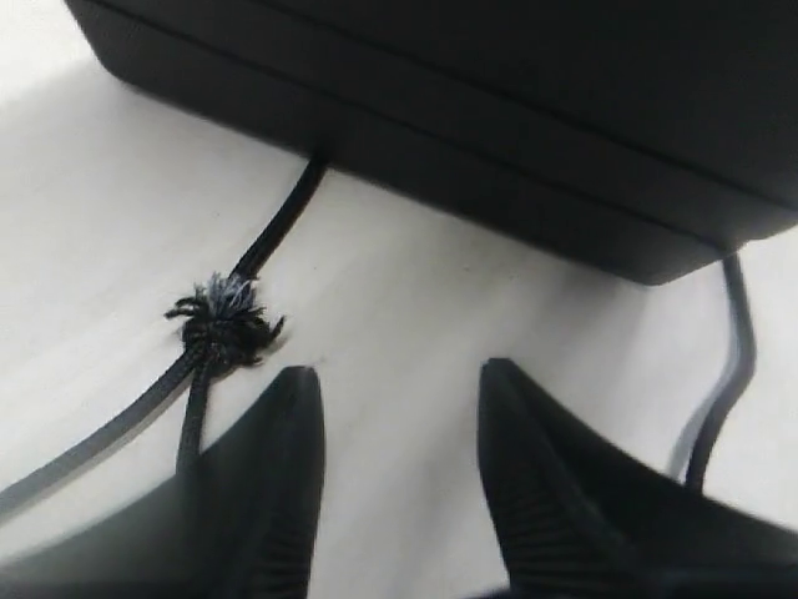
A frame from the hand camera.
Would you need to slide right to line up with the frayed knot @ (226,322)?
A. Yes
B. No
B.
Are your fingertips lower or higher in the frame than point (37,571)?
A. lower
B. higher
B.
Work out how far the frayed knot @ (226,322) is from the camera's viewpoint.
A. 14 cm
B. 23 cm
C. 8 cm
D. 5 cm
B.
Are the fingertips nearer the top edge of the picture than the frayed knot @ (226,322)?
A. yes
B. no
B.
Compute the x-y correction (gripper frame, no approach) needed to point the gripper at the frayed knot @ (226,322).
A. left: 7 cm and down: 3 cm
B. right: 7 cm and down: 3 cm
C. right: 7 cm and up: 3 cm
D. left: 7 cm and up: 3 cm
A.
